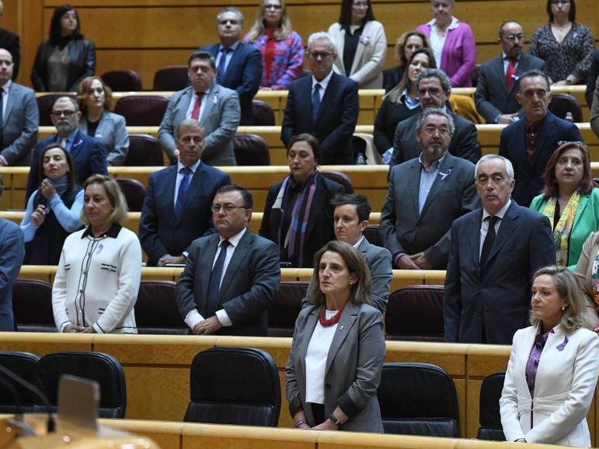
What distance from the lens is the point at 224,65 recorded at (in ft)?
51.1

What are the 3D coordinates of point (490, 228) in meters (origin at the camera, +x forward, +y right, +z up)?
(9.20, 0.75, -0.02)

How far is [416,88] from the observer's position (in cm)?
1333

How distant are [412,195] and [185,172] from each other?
1.41 metres

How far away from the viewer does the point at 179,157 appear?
39.0ft

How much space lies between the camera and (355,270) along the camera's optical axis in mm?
8167

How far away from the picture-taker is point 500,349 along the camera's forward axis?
849 centimetres

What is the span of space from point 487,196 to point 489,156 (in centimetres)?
36

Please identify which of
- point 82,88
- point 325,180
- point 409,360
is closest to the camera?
point 409,360

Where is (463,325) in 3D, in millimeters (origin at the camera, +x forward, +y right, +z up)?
(9150, 644, -398)

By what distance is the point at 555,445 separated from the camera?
6905mm

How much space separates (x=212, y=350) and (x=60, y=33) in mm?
9425

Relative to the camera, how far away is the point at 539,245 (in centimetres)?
897

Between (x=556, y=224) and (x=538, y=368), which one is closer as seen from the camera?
(x=538, y=368)

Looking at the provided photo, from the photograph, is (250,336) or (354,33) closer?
(250,336)

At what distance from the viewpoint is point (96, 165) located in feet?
42.6

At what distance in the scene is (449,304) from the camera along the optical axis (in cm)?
927

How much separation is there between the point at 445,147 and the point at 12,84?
475 centimetres

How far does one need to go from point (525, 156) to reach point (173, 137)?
3185 mm

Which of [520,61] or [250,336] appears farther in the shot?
[520,61]

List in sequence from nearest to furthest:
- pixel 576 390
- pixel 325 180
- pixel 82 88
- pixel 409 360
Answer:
1. pixel 576 390
2. pixel 409 360
3. pixel 325 180
4. pixel 82 88

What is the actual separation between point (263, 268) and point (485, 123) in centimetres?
567

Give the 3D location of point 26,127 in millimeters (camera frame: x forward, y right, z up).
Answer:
(14869, -1745, 624)
